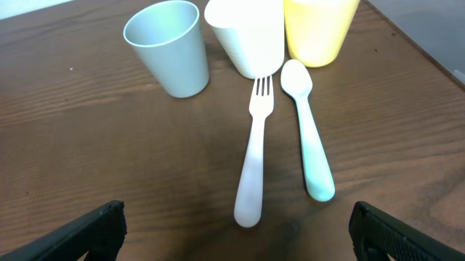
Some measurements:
**Question:** Is a right pan the correct fix for the yellow cup being off-centre?
**Answer:** yes

**Question:** Hand placement for shoving the yellow cup away from the gripper: right or left side of it, from the camera's view?
**Answer:** left

